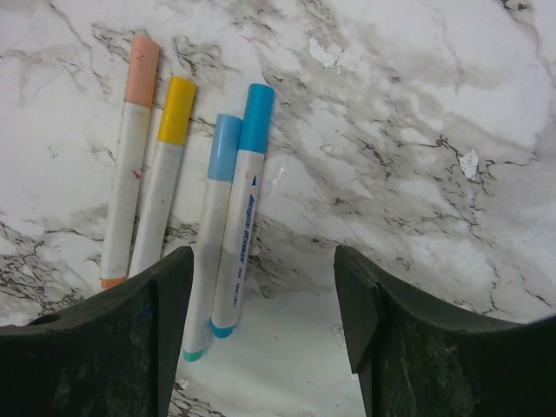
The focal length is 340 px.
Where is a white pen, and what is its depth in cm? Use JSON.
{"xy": [254, 139], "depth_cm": 15.7}
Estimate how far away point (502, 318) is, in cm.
16.5
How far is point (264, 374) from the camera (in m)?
0.179
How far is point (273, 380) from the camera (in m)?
0.179
